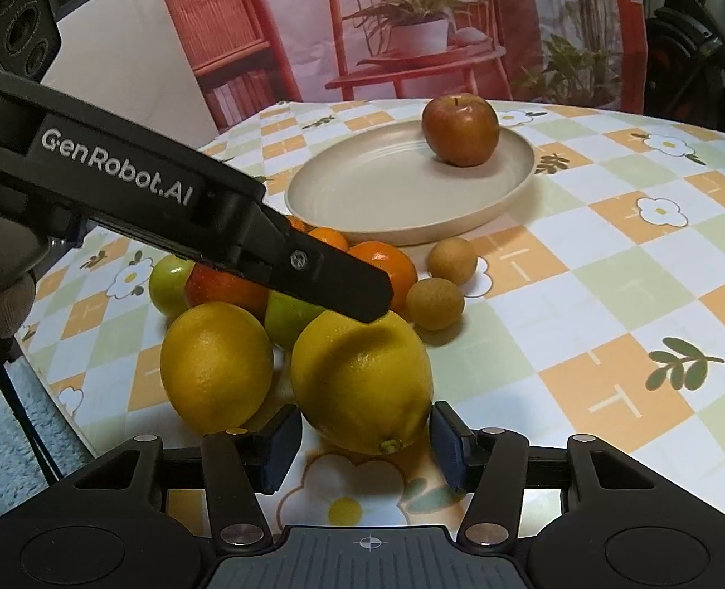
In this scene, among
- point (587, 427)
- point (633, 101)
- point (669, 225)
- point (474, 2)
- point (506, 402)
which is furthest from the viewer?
point (633, 101)

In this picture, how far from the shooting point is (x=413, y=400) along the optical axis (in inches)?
5.19

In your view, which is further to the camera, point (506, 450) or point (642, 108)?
point (642, 108)

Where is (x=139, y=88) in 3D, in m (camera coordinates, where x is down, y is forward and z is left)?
(-0.639, 1.029, 0.680)

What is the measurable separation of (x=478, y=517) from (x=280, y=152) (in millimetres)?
484

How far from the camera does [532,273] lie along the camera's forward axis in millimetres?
224

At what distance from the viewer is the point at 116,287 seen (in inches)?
13.51

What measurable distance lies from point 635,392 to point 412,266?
129mm

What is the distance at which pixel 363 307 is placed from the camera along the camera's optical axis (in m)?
0.13

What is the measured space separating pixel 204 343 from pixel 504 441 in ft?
0.43

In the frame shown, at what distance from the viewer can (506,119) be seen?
411 millimetres

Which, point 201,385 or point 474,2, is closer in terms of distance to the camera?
point 201,385

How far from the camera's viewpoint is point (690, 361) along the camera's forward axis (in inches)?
5.94

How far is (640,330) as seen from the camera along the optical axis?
0.571ft

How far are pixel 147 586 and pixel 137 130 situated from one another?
0.08 m

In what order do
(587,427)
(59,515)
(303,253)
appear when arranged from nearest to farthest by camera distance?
(59,515), (303,253), (587,427)

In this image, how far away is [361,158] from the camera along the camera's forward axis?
0.38 metres

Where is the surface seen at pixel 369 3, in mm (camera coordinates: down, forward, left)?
(-658, 774, -14)

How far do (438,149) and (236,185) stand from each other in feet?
0.91

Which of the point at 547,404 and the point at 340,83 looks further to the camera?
the point at 340,83

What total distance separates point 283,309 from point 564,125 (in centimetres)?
35.8

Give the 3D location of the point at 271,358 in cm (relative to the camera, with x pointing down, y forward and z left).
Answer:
(3.0, 19.5, 4.4)

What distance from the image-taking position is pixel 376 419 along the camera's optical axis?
127 millimetres
